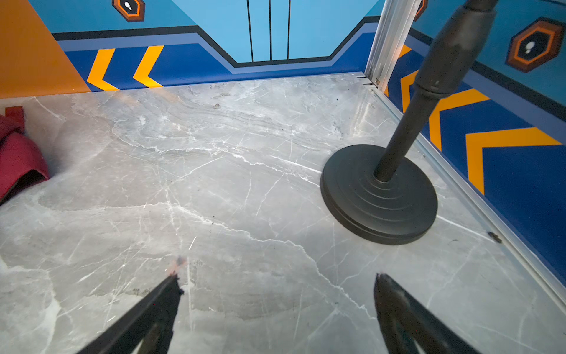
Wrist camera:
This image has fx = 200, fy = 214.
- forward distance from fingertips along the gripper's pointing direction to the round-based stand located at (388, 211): 8.8 cm
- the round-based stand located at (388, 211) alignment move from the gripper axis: right 10.2 cm, then down 2.5 cm
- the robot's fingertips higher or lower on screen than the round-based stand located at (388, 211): lower
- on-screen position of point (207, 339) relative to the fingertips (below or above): below
